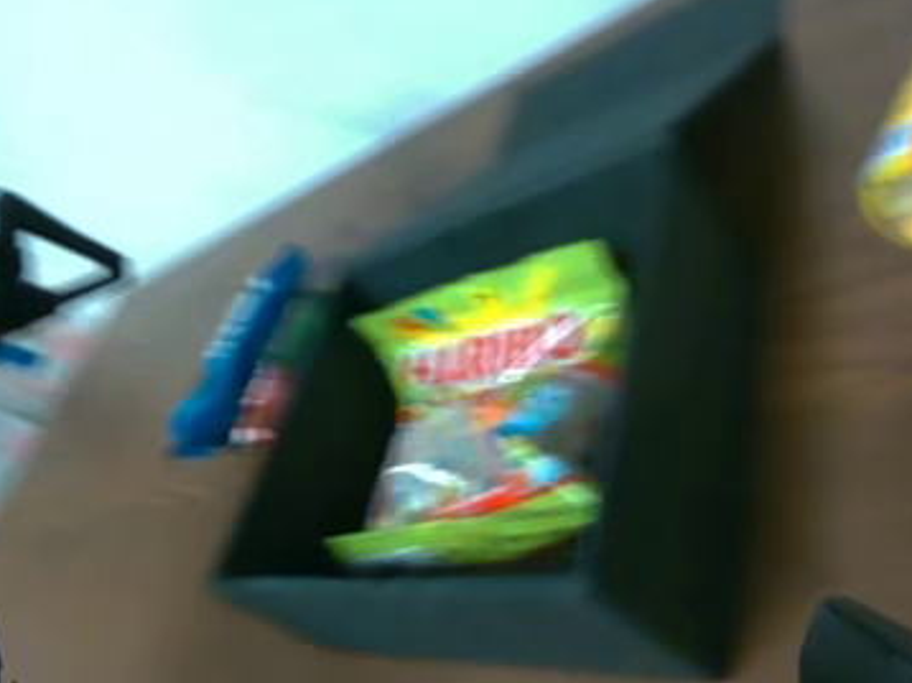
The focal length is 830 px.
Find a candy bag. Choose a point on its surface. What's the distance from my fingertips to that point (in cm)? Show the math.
Where the fingertips would meet: pixel (385, 669), depth ≈ 9.5 cm
Candy bag: pixel (500, 345), depth ≈ 38.9 cm
Forward = object depth − fingertip depth = 38.9 − 9.5 = 29.4 cm
Right of the fingertips ≈ 5.3 cm
Down from the fingertips ≈ -4.4 cm
Straight-line distance = √(forward² + right² + down²) = √(29.4² + 5.3² + (-4.4)²) = 30.2 cm
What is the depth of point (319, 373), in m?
0.423
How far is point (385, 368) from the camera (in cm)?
44.8
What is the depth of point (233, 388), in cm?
59.1
